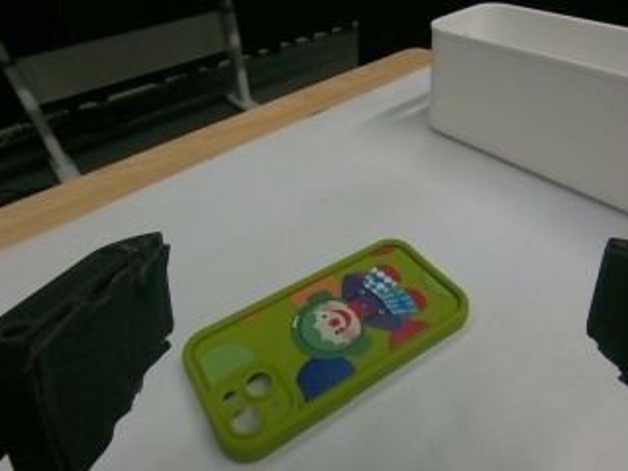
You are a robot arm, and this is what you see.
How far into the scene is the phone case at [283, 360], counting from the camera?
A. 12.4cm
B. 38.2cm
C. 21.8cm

C

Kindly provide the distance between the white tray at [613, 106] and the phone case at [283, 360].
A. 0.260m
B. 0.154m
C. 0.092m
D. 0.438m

A

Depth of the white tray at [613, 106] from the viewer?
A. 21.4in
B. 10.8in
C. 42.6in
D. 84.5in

B

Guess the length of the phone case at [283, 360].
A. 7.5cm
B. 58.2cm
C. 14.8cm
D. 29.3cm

C

